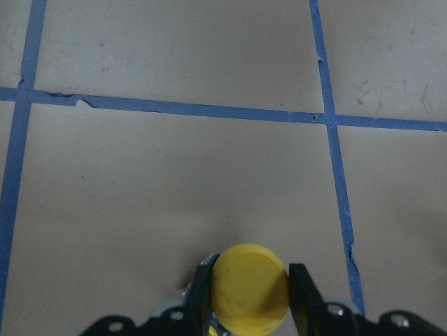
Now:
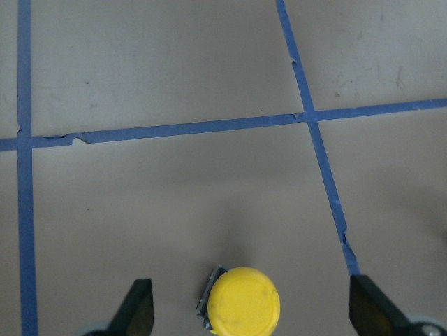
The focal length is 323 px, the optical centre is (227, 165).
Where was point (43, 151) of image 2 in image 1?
[43, 108]
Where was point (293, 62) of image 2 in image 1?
[319, 61]
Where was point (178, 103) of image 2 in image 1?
[195, 82]
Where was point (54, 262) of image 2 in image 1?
[35, 229]
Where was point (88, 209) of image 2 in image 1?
[82, 177]
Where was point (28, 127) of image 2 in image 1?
[31, 79]
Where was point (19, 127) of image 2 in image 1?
[22, 77]
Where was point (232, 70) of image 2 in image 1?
[256, 58]
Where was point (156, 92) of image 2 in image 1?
[173, 67]
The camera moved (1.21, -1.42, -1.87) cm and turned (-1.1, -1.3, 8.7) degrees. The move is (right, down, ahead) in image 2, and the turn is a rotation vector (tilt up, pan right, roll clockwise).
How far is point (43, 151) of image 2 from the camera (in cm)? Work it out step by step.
Match in image 1: (43, 108)
Lens distortion: small
Corrected for the turn = (43, 108) rotated by (1.1, 1.3, -8.7) degrees = (45, 130)
Parallax in y = 130 - 151 = -21 px
Pixels from centre = 130 - 165 = -35 px
Depth = (focal length * move down - pixels from centre * move ahead) / parallax = (323 * (-1.42) - (-35) * (-1.87)) / (-21) = (-458.66 - 65.45) / (-21) = -524.11 / (-21) = 25.0 cm
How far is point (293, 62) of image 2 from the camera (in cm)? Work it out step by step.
Match in image 1: (319, 61)
Lens distortion: small
Corrected for the turn = (319, 61) rotated by (1.1, 1.3, -8.7) degrees = (310, 40)
Parallax in y = 40 - 62 = -22 px
Pixels from centre = 40 - 165 = -125 px
Depth = (focal length * move down - pixels from centre * move ahead) / parallax = (323 * (-1.42) - (-125) * (-1.87)) / (-22) = (-458.66 - 233.75) / (-22) = -692.41 / (-22) = 31.5 cm
